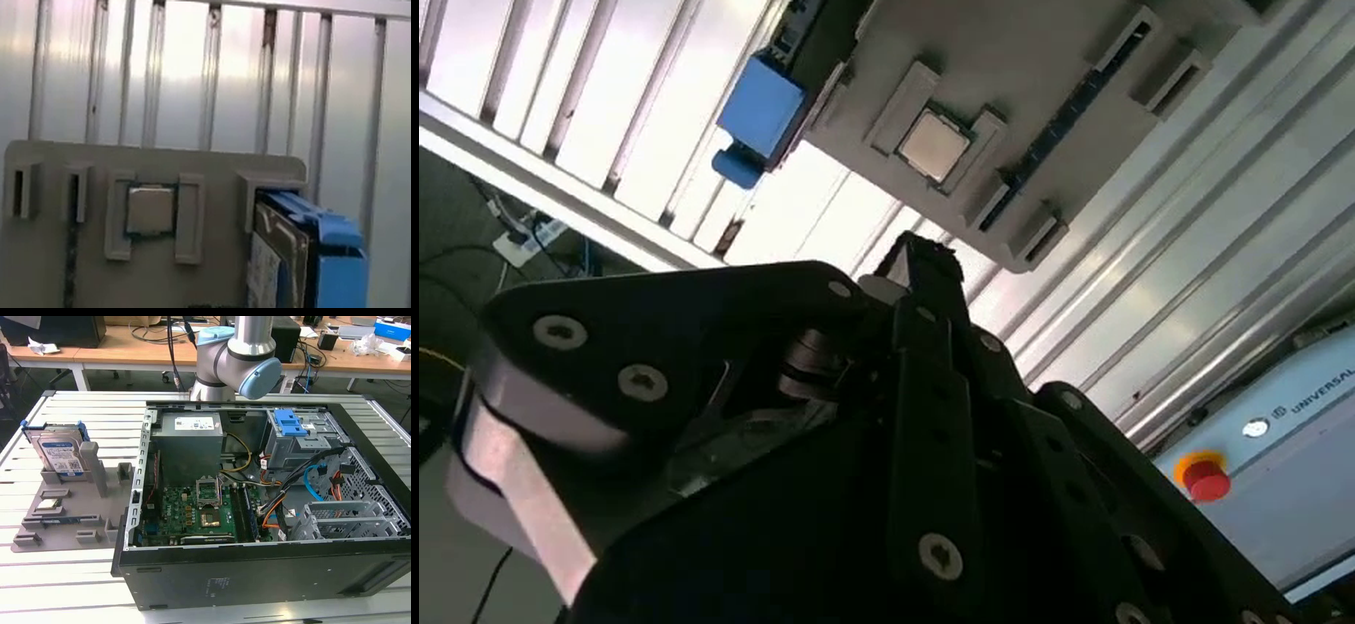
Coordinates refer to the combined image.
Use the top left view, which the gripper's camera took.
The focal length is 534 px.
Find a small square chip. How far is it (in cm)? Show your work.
Location: (149, 212)
Edge pixels: (148, 236), (151, 186)
Apparent size = sqrt((151 - 148)**2 + (236 - 186)**2) = 50 px
Real size ~ 3.4 cm
Depth = focal length * real size / apparent size = 534 * 3.4 / 50 = 36.3 cm
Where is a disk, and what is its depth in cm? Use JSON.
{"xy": [275, 266], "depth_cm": 27.2}
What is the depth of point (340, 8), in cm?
38.0
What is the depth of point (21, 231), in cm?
36.3
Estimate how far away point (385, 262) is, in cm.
38.2
